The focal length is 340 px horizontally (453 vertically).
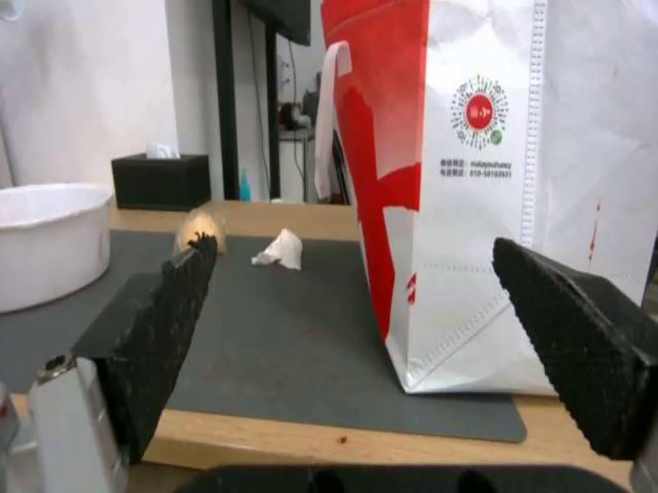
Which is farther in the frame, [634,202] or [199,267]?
[634,202]

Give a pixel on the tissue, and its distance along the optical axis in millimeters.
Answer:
(279, 249), 569 millimeters

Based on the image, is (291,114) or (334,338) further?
(291,114)

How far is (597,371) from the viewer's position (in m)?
0.078

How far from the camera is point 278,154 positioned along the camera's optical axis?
1.606 metres

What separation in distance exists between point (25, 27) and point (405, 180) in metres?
1.142

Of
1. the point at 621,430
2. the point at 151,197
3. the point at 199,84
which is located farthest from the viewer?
the point at 199,84

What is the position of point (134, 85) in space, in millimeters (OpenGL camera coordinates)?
(-526, 327, -896)

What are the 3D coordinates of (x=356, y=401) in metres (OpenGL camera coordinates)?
(0.026, -0.109, -0.313)

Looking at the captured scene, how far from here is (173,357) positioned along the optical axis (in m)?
0.094

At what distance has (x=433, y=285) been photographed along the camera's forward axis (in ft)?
0.968

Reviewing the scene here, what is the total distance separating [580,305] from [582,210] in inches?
9.49

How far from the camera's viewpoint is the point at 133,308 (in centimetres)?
8.4

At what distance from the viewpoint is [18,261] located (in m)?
0.407

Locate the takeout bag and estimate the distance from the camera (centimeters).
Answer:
(481, 192), 27.7 centimeters

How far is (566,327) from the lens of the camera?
0.287ft

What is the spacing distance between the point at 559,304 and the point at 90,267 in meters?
0.566

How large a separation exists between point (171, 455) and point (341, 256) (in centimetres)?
36.5

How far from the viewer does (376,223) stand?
12.78 inches
